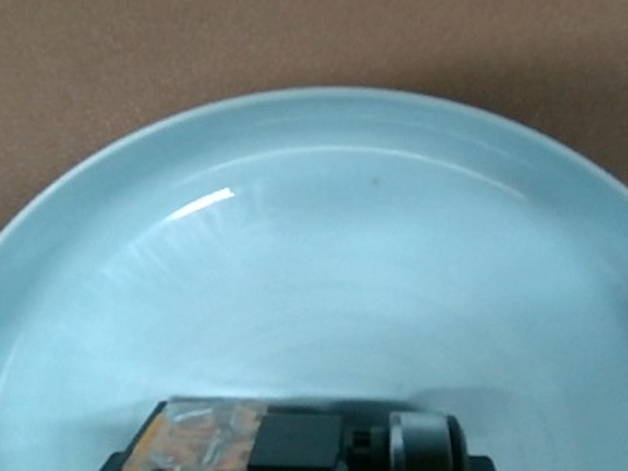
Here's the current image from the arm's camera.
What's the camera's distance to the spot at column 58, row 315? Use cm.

approximately 15.8 cm

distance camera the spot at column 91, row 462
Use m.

approximately 0.164 m

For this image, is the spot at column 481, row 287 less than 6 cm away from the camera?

no

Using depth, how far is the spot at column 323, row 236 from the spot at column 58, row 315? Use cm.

approximately 6.0 cm

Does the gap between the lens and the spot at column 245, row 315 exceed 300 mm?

no

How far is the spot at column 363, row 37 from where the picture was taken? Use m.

approximately 0.152 m

